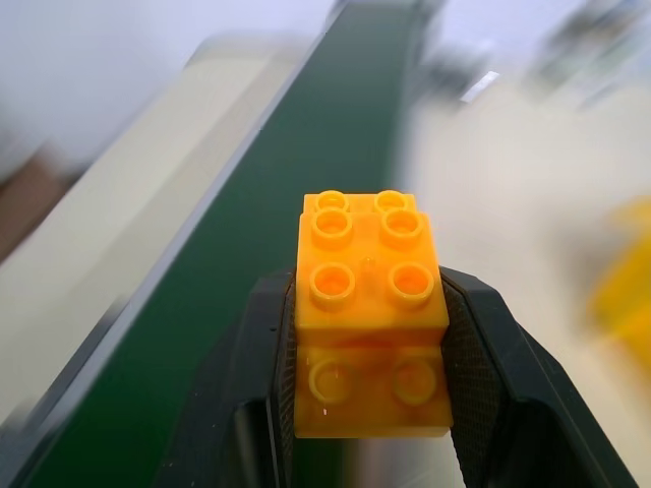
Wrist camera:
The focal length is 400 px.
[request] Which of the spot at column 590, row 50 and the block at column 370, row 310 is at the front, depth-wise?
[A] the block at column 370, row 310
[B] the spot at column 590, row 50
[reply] [A]
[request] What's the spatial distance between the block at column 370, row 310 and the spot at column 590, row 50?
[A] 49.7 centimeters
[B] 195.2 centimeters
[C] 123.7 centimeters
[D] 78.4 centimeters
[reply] [A]
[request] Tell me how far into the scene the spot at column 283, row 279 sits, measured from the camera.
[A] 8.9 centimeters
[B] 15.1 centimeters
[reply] [A]
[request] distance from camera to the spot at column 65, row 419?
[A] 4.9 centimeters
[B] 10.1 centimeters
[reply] [B]
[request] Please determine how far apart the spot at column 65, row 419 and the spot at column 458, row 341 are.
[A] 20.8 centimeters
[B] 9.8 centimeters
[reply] [B]
